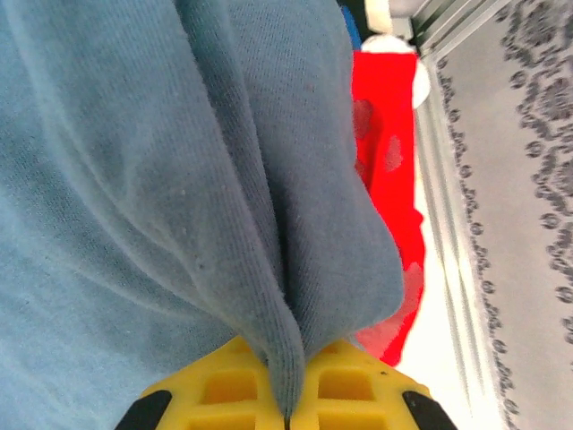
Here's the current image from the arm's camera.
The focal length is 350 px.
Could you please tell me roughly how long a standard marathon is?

About 42.2 kilometres

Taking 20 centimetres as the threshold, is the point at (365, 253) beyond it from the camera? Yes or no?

no

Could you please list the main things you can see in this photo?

Cloth, gripper fingers, a red item, a patterned surface

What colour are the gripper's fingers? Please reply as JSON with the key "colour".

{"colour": "yellow"}

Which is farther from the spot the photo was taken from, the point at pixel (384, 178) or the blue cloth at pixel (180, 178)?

the point at pixel (384, 178)

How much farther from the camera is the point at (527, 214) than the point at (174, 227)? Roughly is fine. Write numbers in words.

twenty-three centimetres

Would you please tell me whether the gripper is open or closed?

Closed, pinching the fabric

